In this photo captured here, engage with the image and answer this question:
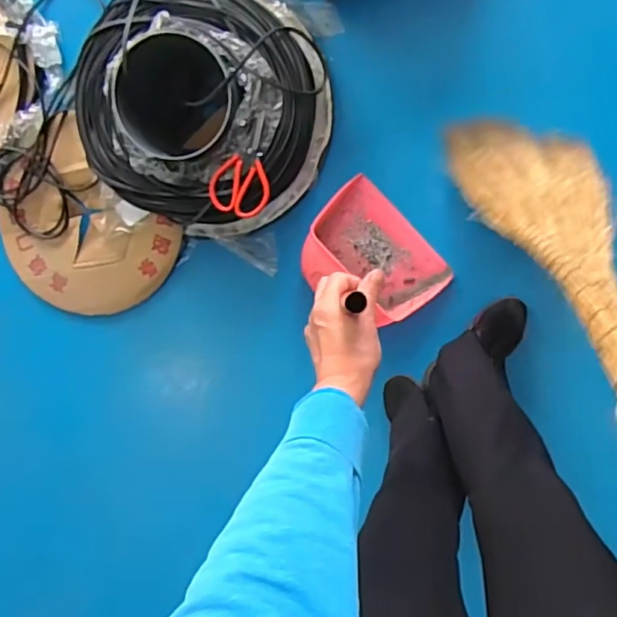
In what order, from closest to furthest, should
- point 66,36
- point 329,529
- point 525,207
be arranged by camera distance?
point 329,529 < point 525,207 < point 66,36

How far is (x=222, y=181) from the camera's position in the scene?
0.98m

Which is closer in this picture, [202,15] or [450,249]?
[202,15]

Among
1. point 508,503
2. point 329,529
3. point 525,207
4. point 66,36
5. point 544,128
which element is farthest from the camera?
point 544,128

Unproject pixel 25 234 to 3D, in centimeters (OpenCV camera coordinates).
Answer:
(-59.8, -15.6, 123.0)

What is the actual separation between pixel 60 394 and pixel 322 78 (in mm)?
1094

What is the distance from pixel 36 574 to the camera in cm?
151.9

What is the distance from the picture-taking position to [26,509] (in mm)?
1559

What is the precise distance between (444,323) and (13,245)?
3.017 feet

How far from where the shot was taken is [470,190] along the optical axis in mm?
986

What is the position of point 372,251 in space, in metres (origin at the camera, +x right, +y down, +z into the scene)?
(0.124, -0.111, 1.121)

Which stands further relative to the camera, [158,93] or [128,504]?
[128,504]

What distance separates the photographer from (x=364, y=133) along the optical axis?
1.14 metres

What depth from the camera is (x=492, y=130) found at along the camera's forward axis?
3.298ft

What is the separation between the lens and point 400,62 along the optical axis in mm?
1105

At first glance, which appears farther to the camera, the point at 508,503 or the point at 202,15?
the point at 202,15

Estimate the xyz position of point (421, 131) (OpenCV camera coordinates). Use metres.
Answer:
(0.227, -0.354, 1.151)

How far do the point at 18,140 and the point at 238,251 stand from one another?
1.650 ft

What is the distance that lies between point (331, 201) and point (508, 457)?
0.58 meters

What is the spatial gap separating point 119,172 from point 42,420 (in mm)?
896

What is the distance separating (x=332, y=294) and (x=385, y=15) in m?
0.77

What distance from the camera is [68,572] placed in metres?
1.52

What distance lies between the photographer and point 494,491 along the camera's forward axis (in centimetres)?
70.6
